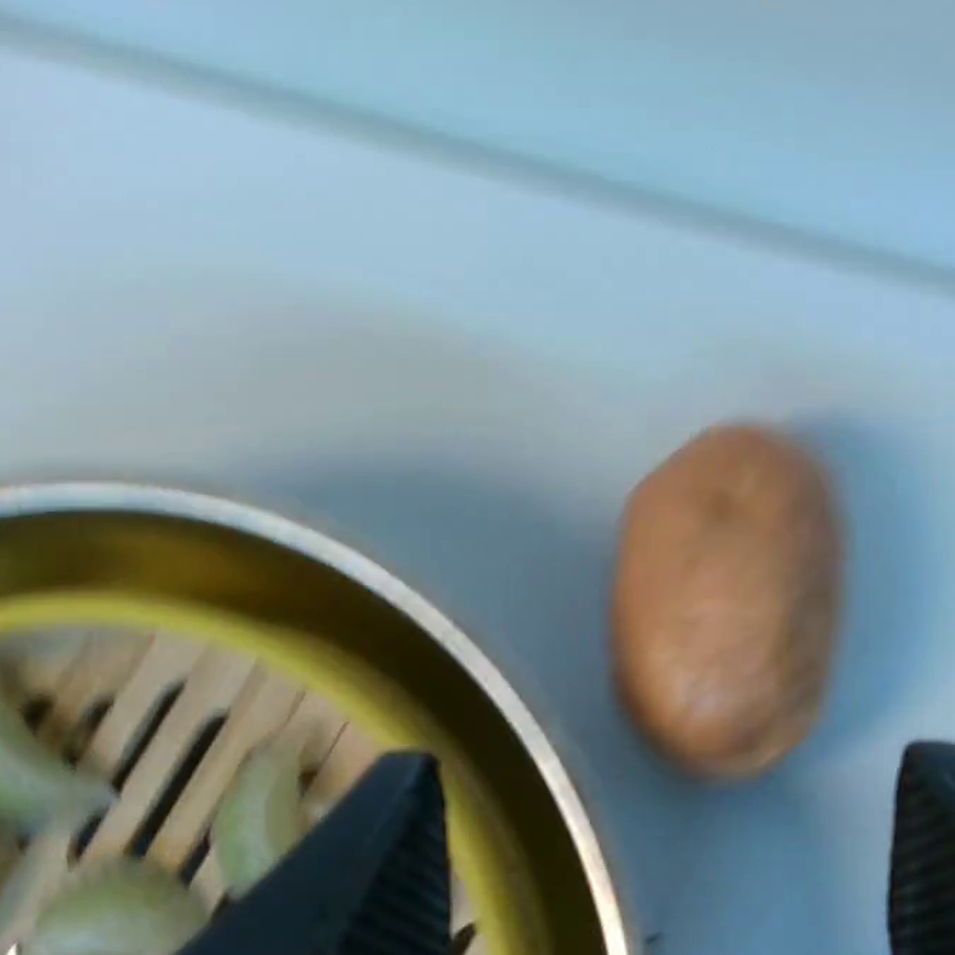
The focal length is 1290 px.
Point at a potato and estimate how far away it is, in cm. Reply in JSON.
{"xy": [731, 530], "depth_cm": 34.3}
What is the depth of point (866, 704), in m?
0.386
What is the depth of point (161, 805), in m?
0.295
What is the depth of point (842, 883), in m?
0.376
